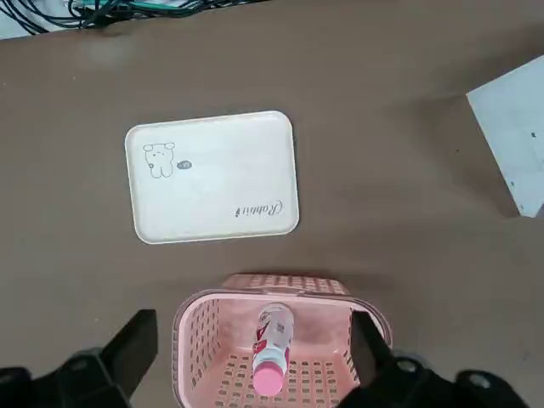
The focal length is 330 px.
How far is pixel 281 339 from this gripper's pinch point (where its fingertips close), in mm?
359

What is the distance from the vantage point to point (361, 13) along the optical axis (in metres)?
0.569

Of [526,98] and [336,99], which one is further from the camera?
[336,99]

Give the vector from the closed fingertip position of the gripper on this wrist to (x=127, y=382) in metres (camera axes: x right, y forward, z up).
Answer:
(-0.042, -0.042, -0.010)

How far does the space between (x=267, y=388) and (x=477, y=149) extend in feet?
1.704

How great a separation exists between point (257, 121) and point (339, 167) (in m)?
0.168

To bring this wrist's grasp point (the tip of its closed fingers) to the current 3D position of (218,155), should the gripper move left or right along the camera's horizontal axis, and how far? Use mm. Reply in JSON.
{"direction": "left", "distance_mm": 93}

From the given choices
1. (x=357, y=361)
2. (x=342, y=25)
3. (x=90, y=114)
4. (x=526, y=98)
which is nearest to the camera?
(x=357, y=361)

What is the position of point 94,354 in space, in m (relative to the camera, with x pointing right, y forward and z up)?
(-0.058, 0.105, -0.047)

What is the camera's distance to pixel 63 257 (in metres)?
0.643

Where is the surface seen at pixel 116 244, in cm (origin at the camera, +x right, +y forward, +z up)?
(-30.4, 63.3, -6.9)

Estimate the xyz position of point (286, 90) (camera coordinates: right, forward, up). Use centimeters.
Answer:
(2.4, 58.8, 21.1)

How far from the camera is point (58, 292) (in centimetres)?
64.9

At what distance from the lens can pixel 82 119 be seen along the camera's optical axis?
618 mm

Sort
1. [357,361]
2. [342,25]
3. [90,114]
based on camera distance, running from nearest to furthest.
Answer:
[357,361] < [342,25] < [90,114]

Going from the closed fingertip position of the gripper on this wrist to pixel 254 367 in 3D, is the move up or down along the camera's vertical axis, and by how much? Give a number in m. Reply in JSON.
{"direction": "down", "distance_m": 0.160}

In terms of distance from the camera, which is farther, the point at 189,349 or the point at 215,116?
the point at 215,116

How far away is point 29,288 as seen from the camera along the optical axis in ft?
2.142

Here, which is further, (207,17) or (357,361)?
(207,17)

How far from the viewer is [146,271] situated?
24.95 inches

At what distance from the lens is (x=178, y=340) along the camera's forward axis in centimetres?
45.7

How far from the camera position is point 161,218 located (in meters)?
0.623

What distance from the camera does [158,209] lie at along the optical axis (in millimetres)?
622

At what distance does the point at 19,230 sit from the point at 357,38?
735 mm

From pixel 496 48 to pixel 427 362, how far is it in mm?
573

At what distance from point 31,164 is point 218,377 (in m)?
0.534

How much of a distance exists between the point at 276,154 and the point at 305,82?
13.7 cm
